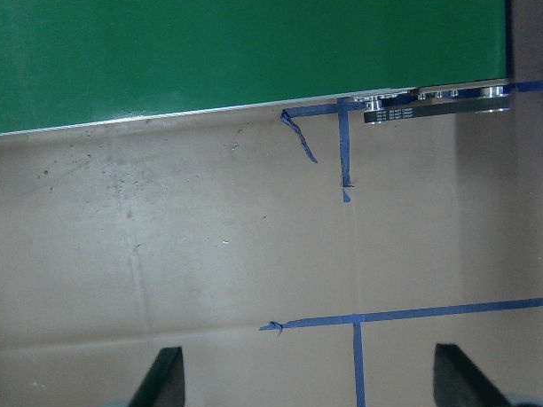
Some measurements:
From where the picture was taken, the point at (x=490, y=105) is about 14 inches away.
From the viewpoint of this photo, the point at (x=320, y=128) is 17 inches away.
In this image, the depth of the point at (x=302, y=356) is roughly 19 inches.
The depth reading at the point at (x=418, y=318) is 19 inches.
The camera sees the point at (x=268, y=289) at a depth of 19 inches.
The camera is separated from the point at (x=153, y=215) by 18 inches.
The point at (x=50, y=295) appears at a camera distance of 19 inches.
